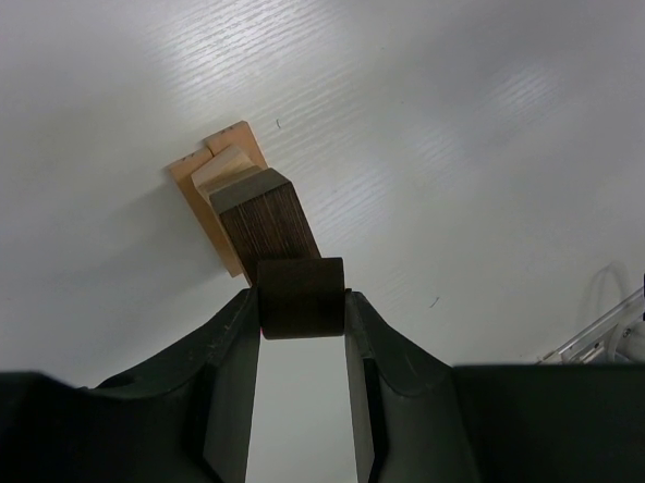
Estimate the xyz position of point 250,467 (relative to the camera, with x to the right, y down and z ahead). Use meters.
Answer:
(-0.057, 0.178, 0.334)

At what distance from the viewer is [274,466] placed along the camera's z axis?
34.2cm

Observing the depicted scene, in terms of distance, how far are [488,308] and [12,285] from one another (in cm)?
34.3

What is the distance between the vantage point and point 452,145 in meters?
0.298

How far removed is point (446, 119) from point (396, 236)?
8.7 centimetres

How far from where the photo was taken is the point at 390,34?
0.256m

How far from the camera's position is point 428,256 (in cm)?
32.4

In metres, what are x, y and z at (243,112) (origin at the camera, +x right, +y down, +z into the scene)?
(-0.045, -0.073, 0.241)

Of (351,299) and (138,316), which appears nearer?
(351,299)

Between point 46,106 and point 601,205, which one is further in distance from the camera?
point 601,205

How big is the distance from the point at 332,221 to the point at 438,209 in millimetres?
83

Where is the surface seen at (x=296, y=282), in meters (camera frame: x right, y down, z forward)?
(-0.009, 0.014, 0.147)

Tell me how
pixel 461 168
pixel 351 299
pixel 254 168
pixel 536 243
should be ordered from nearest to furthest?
pixel 351 299 < pixel 254 168 < pixel 461 168 < pixel 536 243

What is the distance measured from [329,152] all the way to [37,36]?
0.160 m

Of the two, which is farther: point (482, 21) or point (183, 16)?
point (482, 21)

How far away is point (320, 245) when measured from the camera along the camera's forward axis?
288 mm

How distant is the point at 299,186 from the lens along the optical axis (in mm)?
268

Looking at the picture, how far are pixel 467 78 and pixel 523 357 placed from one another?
271 mm

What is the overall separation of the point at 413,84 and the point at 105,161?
18.9 cm

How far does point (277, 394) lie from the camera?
318 millimetres

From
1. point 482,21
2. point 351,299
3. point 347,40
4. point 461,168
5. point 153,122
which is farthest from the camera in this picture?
point 461,168

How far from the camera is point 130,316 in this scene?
0.258 metres

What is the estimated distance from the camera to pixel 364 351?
0.290 ft
